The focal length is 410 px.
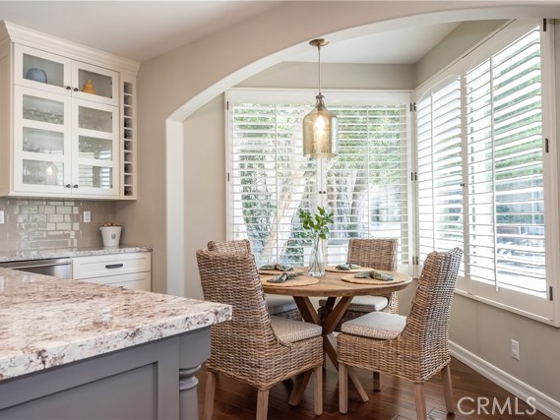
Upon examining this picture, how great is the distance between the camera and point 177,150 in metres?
3.80

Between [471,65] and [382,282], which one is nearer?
[382,282]

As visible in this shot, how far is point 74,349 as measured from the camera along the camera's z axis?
2.36 feet

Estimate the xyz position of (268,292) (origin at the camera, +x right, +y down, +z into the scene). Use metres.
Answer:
(-0.07, 0.48, 2.40)

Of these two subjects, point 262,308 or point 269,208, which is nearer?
point 262,308

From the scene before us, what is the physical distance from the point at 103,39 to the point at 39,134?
0.93 m

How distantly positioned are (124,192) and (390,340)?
2.79 meters

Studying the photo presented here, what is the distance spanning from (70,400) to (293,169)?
333cm

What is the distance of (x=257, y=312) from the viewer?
209 centimetres

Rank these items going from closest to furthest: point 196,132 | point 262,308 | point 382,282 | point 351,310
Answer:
point 262,308 < point 382,282 < point 351,310 < point 196,132

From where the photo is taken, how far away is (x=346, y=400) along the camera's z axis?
243 centimetres

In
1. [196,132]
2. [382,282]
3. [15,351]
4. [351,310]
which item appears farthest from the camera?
[196,132]

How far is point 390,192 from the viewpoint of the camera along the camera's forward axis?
4081 mm

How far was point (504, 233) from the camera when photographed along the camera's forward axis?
2.73 metres

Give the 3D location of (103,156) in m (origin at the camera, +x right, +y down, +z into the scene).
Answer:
(-1.61, -0.49, 3.75)

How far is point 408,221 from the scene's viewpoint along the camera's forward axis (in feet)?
13.3

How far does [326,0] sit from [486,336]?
2.60 metres

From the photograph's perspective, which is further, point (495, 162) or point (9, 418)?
point (495, 162)

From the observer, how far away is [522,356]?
8.64 feet

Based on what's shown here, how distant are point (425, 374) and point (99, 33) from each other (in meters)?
3.34

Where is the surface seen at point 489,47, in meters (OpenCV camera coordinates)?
(1.47, -1.14, 2.91)

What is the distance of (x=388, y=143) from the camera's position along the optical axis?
13.5 ft

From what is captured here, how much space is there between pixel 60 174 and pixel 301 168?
83.4 inches
